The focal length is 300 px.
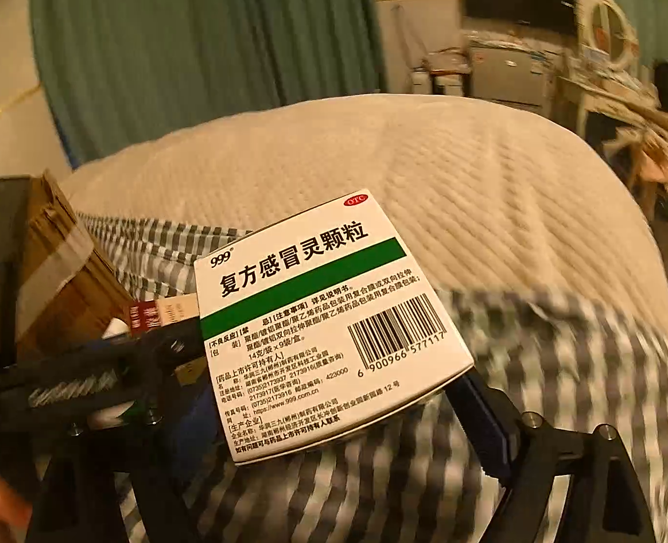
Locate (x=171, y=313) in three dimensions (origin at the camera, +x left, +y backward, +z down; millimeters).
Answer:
(110, -180, 28)

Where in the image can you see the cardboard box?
(67, 279)

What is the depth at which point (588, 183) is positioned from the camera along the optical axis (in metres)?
0.165

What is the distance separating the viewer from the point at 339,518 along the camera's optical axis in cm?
12.1

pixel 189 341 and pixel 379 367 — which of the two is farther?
pixel 189 341

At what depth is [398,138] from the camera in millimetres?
272

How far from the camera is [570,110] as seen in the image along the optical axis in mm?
1088

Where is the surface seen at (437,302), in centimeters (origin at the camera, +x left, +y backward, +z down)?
(-3.2, -8.8, 1.0)

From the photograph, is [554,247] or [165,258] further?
[165,258]

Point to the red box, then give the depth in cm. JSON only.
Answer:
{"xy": [149, 316], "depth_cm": 17.1}

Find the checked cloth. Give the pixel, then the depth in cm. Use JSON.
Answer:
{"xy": [562, 386], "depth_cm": 10.3}

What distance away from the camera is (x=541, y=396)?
0.351ft

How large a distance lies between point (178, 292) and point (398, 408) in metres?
0.231

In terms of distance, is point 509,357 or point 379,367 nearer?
point 379,367

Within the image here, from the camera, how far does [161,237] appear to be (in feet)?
0.884

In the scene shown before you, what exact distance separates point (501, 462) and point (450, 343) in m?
0.040

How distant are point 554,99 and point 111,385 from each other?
2105mm

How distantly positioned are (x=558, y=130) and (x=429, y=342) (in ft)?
0.935

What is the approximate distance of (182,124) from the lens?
1.324 m

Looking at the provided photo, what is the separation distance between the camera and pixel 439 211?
210mm
